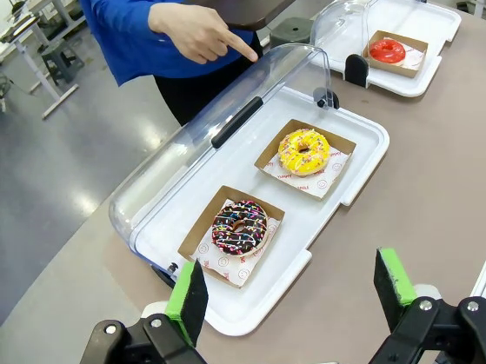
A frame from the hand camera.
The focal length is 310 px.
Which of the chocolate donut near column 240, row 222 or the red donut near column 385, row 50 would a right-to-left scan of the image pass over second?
the chocolate donut
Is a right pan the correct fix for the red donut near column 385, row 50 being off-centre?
yes
